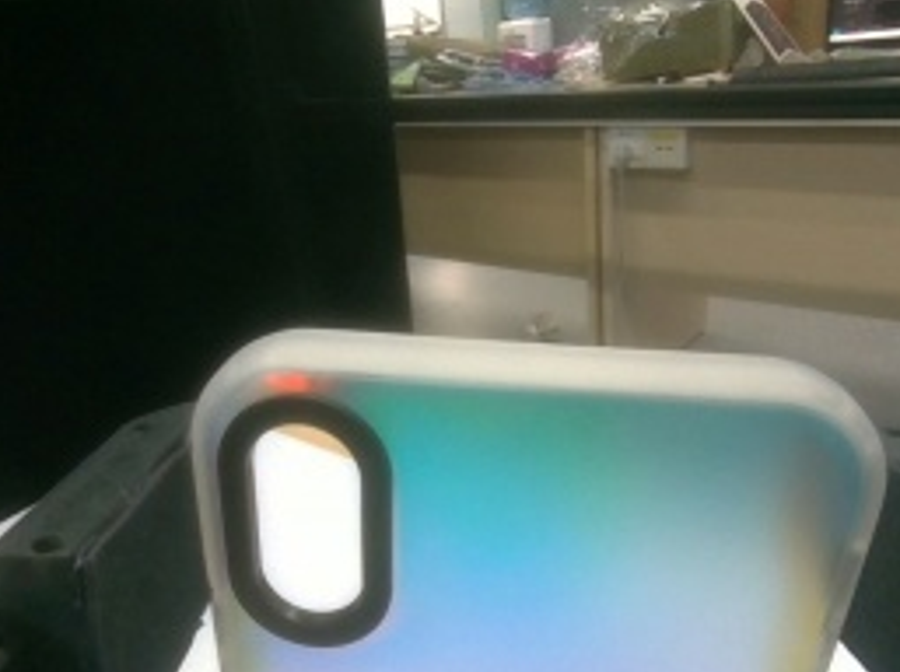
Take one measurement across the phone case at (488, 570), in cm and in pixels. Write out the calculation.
Actual size ≈ 6.1 cm
Edge pixels: (208, 570), (859, 570)
Size in the image = 859 - 208 = 651 px
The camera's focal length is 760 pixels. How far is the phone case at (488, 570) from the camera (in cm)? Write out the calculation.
Distance from the camera = focal length · actual size / size in the image = 760 · 6.1 / 651 = 7.1 cm
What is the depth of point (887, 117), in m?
0.89
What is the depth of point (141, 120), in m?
1.32
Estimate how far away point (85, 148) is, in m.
1.25
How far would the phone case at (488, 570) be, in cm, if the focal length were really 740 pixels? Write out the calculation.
Distance from the camera = focal length · actual size / size in the image = 740 · 6.1 / 651 = 6.9 cm
